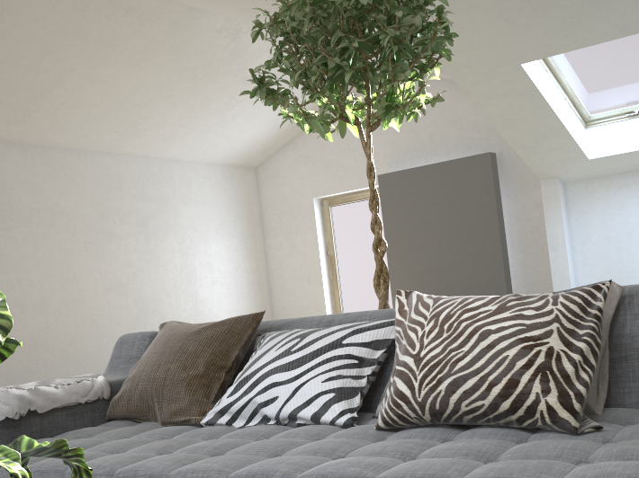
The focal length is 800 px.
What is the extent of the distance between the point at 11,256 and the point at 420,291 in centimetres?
488

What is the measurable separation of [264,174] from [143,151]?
7.67 ft

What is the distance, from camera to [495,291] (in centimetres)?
966

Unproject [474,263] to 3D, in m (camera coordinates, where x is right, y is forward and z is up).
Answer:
(1.92, 9.82, -0.31)

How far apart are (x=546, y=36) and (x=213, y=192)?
6046 millimetres

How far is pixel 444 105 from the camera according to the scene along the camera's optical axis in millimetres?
10397

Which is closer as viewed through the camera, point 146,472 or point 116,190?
point 146,472

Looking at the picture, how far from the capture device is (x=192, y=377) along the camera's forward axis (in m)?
2.45

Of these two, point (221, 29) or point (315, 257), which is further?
point (315, 257)

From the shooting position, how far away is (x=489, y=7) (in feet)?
20.1

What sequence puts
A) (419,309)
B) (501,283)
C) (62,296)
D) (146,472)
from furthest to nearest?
(501,283) > (62,296) > (419,309) > (146,472)

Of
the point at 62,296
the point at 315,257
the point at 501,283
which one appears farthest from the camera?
the point at 315,257

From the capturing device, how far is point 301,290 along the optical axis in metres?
11.7

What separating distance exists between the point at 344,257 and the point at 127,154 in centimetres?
337

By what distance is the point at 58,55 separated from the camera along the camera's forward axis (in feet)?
25.5

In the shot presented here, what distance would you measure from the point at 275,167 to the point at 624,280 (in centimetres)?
554

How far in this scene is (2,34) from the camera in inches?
283

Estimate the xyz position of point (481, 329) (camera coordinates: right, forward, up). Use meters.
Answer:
(0.37, 1.79, -0.20)

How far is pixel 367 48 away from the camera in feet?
8.58

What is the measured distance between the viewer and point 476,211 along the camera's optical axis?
9805 millimetres

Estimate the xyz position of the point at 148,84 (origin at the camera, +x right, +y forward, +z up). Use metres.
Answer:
(-1.86, 8.87, 1.68)

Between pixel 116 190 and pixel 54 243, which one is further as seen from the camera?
pixel 116 190

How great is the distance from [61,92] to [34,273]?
1.97 meters
